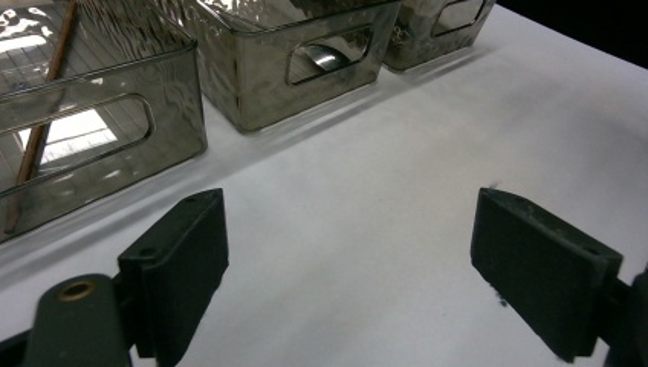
Could you estimate how far the spot at 450,282 is from the camera? Answer: 190 mm
Could you estimate how far the spot at 411,222 is from the camera? Answer: 214 mm
Could you estimate how far the spot at 243,191 is from the camera? Answer: 210 mm
Could you estimate how far the spot at 220,248 is from the camera? Answer: 91 mm
Could you estimate how far the spot at 187,89 is from the camera? Answer: 181 mm
Could you estimate how far the spot at 330,194 is from the camera? Answer: 219 mm
Let me know the depth of the spot at 349,308. Answer: 172 mm
Quick check: how far is the spot at 220,248 from the spot at 450,282? Answer: 147 mm
